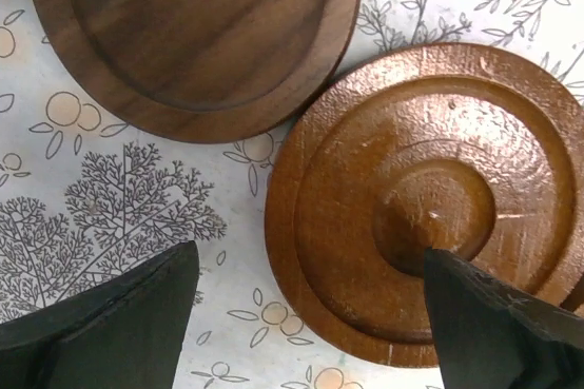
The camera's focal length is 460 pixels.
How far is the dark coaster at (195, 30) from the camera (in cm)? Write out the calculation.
Physical size ~ 8.2 cm
Opposite edges: (52, 44), (347, 44)
Size in pixels = 347 - 52 = 295 px
Distance = focal length * physical size / size in pixels = 460 * 8.2 / 295 = 12.8 cm
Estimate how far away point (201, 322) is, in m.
0.16
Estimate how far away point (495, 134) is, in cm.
14.2
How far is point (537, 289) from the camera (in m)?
0.15
